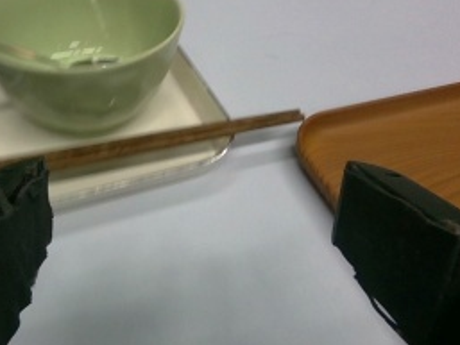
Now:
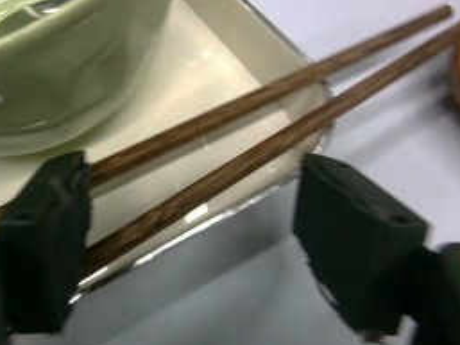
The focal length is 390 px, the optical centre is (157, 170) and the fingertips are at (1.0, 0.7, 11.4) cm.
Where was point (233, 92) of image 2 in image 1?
[189, 127]
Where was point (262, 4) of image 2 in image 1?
[214, 87]
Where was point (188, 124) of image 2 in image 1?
[163, 132]
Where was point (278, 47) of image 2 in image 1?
[215, 110]
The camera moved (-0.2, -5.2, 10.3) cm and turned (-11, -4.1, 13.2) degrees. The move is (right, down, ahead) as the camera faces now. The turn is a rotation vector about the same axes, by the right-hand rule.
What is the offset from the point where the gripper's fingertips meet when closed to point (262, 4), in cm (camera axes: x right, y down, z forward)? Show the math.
In image 1: (214, 87)
Lens distortion: small
Corrected for the turn = (214, 87) rotated by (11, 4.1, -13.2) degrees = (216, -12)
Disparity in x = 216 - 262 = -46 px
Pixels from centre = 216 - 157 = 59 px
Depth = (focal length × move right - pixels from centre × move ahead) / disparity = (390 × (-0.2) - 59 × 10.3) / (-46) = (-78 - 607.7) / (-46) = -685.7 / (-46) = 14.9 cm
Right of the camera = (x - centre x) × depth / focal length = (262 - 157) × 14.9 / 390 = 4.0 cm
Down from the camera = (y - centre y) × depth / focal length = (4 - 170) × 14.9 / 390 = -6.3 cm
From the fingertips = (right, down, depth) - fingertips = (4.0, -6.3, 14.9) - (1.0, 0.7, 11.4) = (3.0, -7.0, 3.5) cm
Would closing now pinch that exact spot? no
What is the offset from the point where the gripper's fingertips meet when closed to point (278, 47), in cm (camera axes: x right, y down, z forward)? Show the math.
In image 1: (215, 110)
Lens distortion: small
Corrected for the turn = (215, 110) rotated by (11, 4.1, -13.2) degrees = (222, 13)
Disparity in x = 222 - 278 = -56 px
Pixels from centre = 222 - 157 = 65 px
Depth = (focal length × move right - pixels from centre × move ahead) / disparity = (390 × (-0.2) - 65 × 10.3) / (-56) = (-78 - 669.5) / (-56) = -747.5 / (-56) = 13.3 cm
Right of the camera = (x - centre x) × depth / focal length = (278 - 157) × 13.3 / 390 = 4.1 cm
Down from the camera = (y - centre y) × depth / focal length = (47 - 170) × 13.3 / 390 = -4.2 cm
From the fingertips = (right, down, depth) - fingertips = (4.1, -4.2, 13.3) - (1.0, 0.7, 11.4) = (3.1, -4.9, 1.9) cm
Would closing now pinch that exact spot? no
